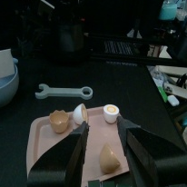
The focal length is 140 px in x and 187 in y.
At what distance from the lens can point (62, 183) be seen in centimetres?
6.8

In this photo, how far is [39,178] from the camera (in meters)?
0.069

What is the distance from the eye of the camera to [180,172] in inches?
2.68

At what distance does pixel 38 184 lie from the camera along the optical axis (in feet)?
0.224

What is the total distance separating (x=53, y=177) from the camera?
69mm
